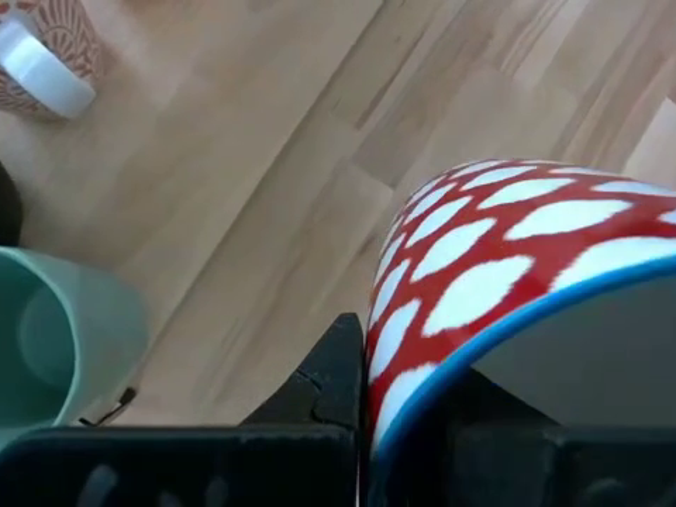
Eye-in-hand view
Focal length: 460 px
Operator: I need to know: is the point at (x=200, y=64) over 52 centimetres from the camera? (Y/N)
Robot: N
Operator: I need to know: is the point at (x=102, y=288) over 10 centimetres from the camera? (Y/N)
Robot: Y
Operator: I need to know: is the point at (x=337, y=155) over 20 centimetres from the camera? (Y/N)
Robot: Y
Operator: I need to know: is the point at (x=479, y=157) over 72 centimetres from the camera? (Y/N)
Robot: N
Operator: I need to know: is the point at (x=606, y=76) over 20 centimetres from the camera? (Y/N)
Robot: Y
